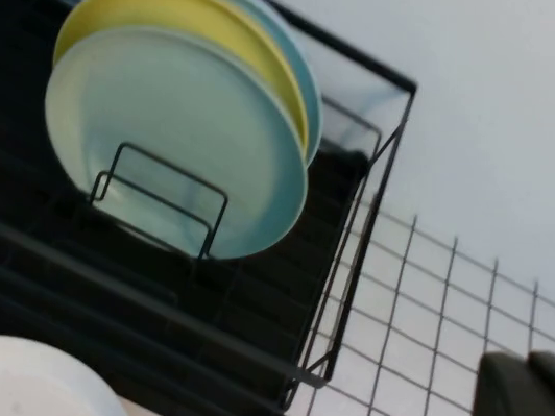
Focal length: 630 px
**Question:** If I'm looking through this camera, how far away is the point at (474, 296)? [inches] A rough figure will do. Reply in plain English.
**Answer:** Relative to the camera, the point at (474, 296) sits at a depth of 26 inches.

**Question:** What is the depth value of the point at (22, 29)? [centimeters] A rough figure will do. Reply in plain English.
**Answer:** From where the picture was taken, the point at (22, 29) is about 59 centimeters away.

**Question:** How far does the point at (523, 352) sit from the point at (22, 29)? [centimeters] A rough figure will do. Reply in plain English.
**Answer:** The distance from the point at (22, 29) to the point at (523, 352) is 58 centimeters.

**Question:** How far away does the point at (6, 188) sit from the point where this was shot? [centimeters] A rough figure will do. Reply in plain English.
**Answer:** The z-distance from the camera to the point at (6, 188) is 50 centimeters.

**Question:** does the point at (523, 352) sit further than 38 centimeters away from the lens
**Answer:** Yep

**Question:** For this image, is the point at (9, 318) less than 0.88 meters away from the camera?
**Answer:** Yep

